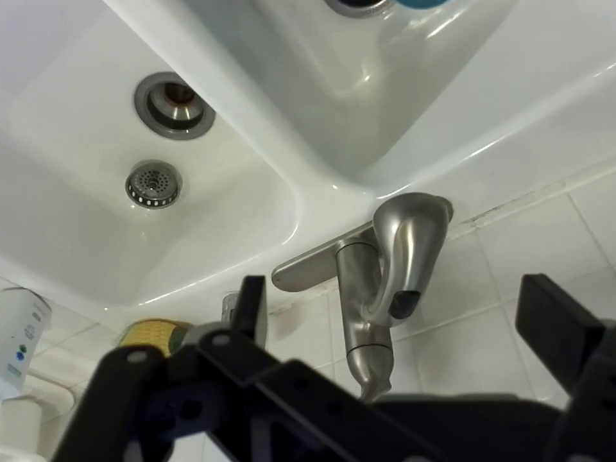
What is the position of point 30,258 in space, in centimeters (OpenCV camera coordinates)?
(-37.3, 3.7, 63.3)

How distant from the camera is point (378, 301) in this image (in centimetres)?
37.1

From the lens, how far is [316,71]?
0.634 meters

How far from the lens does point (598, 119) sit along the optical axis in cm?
48.0

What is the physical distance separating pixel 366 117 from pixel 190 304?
0.365 metres

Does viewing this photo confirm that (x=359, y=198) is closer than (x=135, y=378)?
No

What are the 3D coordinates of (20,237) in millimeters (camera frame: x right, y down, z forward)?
(-386, 9, 633)

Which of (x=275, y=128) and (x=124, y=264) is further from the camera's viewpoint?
(x=124, y=264)

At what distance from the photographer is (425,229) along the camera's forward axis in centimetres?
31.6

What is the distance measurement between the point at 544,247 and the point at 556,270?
0.033 m

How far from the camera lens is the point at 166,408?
109 millimetres

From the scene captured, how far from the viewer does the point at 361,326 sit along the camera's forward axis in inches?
19.53

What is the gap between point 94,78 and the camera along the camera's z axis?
64.7cm

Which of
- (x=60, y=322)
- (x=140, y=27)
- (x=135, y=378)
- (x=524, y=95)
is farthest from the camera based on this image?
(x=60, y=322)

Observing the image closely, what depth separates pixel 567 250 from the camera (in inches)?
20.06

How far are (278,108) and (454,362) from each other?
335 mm

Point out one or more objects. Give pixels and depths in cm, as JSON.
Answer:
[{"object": "white bottle", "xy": [9, 341], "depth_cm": 60.4}, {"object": "tap faucet", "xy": [357, 289], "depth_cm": 53.3}]

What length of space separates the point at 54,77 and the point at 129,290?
1.039ft
